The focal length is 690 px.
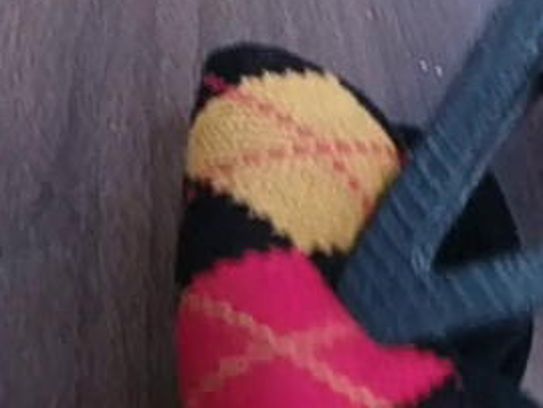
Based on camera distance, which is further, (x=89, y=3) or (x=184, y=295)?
(x=89, y=3)

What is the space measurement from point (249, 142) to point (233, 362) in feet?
0.12

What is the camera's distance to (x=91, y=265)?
11.4 cm

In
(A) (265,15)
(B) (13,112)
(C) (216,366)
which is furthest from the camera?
(A) (265,15)

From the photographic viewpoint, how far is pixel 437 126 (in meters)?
0.11

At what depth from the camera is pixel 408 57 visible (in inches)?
7.05

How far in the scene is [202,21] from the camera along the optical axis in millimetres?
146

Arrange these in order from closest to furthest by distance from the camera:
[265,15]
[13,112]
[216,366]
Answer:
[216,366], [13,112], [265,15]

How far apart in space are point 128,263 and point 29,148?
0.087ft

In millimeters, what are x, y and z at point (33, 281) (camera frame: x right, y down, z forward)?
(-39, 12, 107)

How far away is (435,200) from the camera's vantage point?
0.11 meters

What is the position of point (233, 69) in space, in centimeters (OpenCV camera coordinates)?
(-0.7, -2.4, 12.2)

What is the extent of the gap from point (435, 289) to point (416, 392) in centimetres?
1.7

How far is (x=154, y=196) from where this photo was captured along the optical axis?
124mm

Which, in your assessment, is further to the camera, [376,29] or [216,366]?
[376,29]

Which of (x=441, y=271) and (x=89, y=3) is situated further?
(x=89, y=3)

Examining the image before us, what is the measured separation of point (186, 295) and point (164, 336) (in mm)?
16

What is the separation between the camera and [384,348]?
0.10 m

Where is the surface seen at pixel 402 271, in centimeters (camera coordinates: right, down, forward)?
(2.1, 1.1, 10.7)

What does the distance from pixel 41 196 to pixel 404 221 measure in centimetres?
6.1

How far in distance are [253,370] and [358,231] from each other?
3.1cm

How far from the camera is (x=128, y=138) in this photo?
12.6 centimetres

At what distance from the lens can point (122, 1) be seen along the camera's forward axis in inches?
5.39
